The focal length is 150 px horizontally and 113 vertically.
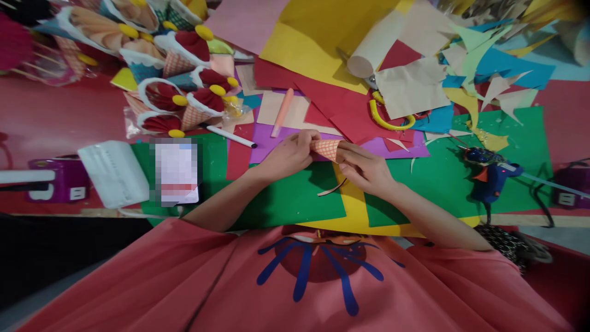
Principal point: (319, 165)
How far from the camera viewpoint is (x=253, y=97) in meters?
0.277

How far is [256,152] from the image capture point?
27.9cm

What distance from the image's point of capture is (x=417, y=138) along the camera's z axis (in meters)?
0.279

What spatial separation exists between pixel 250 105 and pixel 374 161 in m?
0.262

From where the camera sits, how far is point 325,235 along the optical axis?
29.3 cm

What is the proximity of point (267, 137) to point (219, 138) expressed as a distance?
94 mm

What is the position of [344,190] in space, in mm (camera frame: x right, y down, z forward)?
(48, 62, 277)

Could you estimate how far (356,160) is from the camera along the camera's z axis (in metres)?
0.192

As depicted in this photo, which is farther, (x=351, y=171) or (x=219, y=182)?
(x=219, y=182)

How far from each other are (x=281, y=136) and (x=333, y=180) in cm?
14.8

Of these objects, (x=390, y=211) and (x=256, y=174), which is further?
(x=390, y=211)

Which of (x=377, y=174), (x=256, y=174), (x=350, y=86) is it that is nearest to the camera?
(x=377, y=174)

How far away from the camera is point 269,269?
0.563 ft

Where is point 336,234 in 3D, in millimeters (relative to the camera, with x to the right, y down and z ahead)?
(37, 189, 306)

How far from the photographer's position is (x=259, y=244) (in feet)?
0.739

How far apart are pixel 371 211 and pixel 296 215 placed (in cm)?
14.5

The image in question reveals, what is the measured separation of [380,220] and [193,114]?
1.353ft

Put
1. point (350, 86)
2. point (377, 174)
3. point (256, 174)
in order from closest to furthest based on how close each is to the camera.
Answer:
point (377, 174) → point (256, 174) → point (350, 86)

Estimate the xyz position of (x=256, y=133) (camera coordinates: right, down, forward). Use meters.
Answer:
(-0.119, -0.083, 0.278)

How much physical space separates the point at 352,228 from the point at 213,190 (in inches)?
11.28

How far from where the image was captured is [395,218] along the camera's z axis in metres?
0.285

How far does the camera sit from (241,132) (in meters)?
0.279

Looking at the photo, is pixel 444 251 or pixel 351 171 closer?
pixel 351 171
